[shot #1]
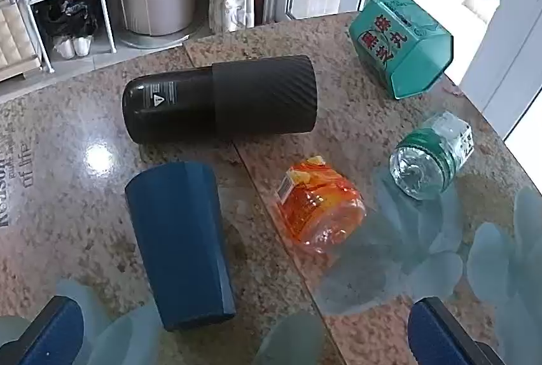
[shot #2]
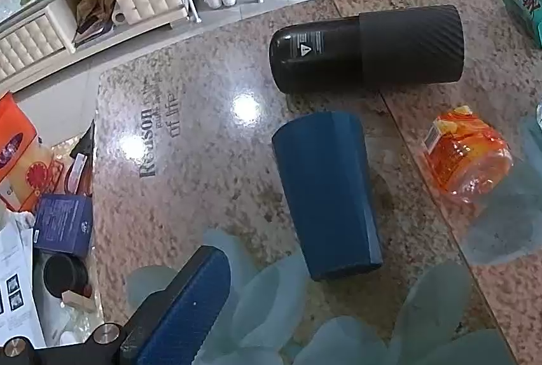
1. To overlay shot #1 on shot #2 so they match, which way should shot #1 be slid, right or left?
right
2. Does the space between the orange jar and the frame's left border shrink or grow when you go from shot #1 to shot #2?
grow
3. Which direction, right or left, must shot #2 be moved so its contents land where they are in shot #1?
left
